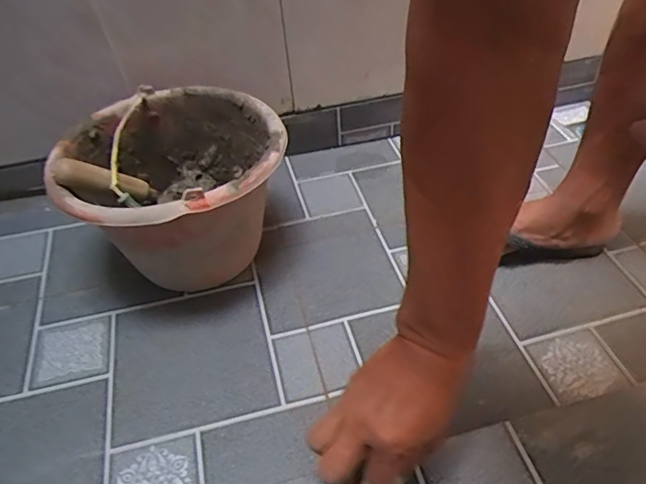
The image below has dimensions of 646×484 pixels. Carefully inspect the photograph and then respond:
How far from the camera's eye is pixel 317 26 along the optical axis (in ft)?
2.735

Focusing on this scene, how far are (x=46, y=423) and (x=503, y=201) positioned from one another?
0.572m

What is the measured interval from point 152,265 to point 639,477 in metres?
0.566

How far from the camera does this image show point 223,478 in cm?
54.8

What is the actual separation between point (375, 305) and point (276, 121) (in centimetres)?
28.1

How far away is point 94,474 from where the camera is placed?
55.7 centimetres

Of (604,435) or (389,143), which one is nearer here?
(604,435)

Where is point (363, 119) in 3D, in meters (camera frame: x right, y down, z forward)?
(0.074, -0.223, 0.934)

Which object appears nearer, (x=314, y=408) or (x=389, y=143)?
(x=314, y=408)

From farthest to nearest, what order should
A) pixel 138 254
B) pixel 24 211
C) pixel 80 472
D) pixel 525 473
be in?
pixel 24 211, pixel 138 254, pixel 80 472, pixel 525 473

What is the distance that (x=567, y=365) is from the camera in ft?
2.036

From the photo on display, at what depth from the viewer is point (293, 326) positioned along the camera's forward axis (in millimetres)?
684

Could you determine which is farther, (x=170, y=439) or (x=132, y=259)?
(x=132, y=259)

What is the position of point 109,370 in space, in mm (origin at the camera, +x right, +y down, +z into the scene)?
(-268, 162, 648)

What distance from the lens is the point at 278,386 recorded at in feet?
2.035

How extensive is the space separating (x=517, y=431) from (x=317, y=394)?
0.747 feet

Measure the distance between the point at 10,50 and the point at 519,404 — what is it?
2.759 ft

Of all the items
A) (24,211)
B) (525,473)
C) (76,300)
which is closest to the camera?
(525,473)

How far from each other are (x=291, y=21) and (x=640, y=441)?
701 mm

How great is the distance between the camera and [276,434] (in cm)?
58.1

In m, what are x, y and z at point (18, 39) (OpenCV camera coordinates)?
(-0.423, -0.282, 0.716)

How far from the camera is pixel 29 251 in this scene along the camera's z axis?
31.73 inches

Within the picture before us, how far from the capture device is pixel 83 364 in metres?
0.653
